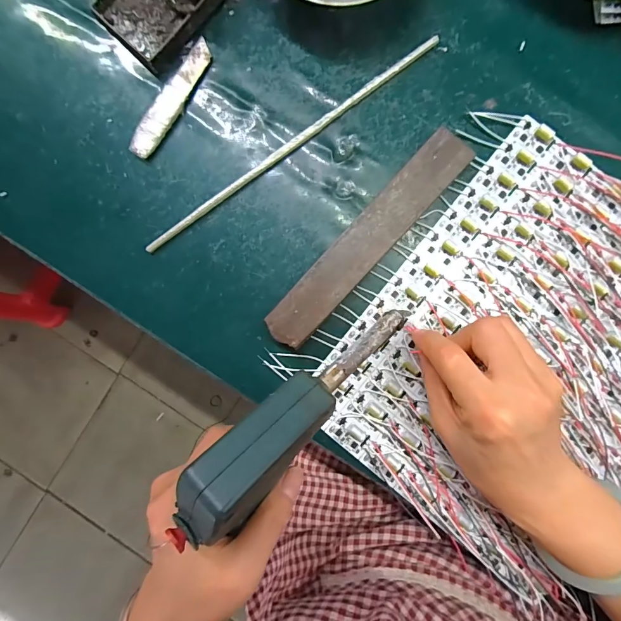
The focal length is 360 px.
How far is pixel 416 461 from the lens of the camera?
0.905ft

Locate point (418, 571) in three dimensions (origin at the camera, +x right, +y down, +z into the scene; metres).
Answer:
(0.098, 0.237, 0.328)

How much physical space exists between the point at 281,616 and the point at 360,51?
0.434 metres

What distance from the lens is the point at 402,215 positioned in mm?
268

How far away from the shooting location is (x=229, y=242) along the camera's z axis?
0.289m

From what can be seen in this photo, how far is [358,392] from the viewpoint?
0.283 meters

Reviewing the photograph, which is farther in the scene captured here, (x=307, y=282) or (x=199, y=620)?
(x=307, y=282)

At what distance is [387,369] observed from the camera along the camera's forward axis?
0.281 meters

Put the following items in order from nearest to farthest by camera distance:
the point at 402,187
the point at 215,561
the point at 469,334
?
the point at 215,561 < the point at 469,334 < the point at 402,187

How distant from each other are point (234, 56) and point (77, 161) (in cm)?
15.3

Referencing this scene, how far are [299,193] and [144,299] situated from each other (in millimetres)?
151

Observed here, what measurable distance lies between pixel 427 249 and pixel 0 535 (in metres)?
1.473

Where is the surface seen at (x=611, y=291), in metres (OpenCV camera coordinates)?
(0.228, -0.015, 0.273)

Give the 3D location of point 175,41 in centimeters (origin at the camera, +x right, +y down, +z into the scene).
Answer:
(-10.7, -21.3, 28.6)

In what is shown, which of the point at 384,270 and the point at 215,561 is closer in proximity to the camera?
the point at 215,561

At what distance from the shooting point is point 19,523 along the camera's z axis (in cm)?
106.6

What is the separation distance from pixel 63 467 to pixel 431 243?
1.236 meters

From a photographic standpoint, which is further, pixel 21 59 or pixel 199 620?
pixel 21 59

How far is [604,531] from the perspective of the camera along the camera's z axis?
8.57 inches

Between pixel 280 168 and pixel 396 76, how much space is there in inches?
4.60

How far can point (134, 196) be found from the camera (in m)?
0.292

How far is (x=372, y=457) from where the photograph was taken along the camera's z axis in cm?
28.1

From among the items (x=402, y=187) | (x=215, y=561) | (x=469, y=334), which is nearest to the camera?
(x=215, y=561)
